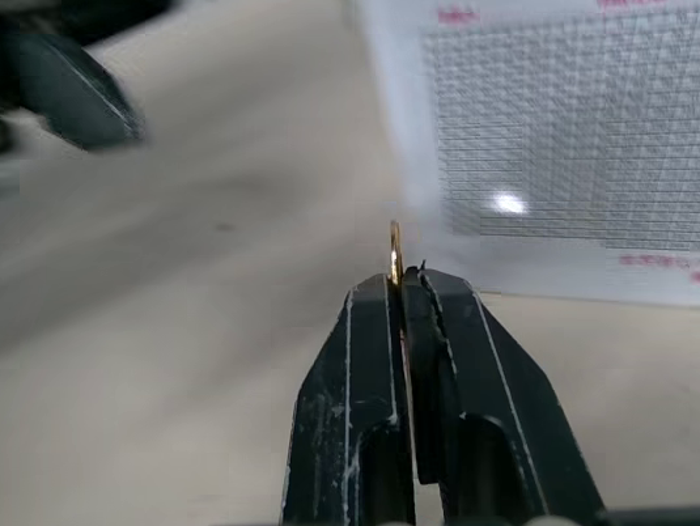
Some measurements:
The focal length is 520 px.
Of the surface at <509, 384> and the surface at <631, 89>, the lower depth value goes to the surface at <509, 384>.
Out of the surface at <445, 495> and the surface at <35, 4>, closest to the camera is the surface at <445, 495>.
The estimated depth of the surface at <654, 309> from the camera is 190mm.
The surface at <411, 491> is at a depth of 62mm.
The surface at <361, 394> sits 64mm from the camera.
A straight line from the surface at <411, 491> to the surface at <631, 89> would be 129mm long.
